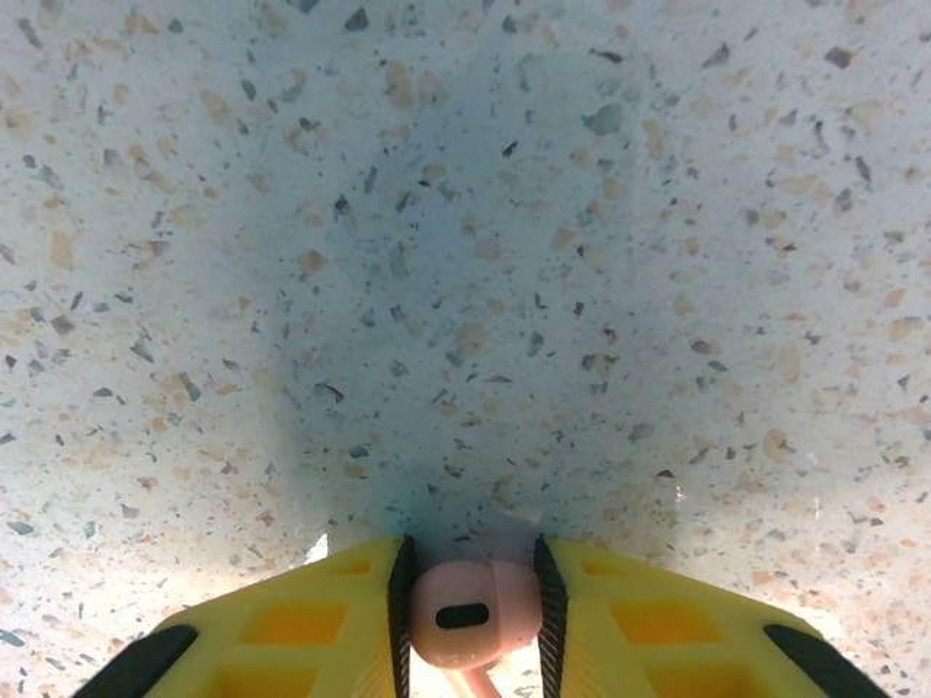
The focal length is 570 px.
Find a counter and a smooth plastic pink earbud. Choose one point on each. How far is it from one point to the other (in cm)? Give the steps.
Counter: at (466, 262), depth ≈ 7.7 cm
Smooth plastic pink earbud: at (469, 610), depth ≈ 8.1 cm
Offset in the image plane ≈ 4.9 cm
Depth offset = 8.1 − 7.7 = 0.4 cm
Total distance = √(offset in the image plane² + depth offset²) = √(4.9² + 0.4²) = 4.9 cm
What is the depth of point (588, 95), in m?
0.069
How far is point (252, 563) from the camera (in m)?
0.097
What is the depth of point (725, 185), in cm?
7.1
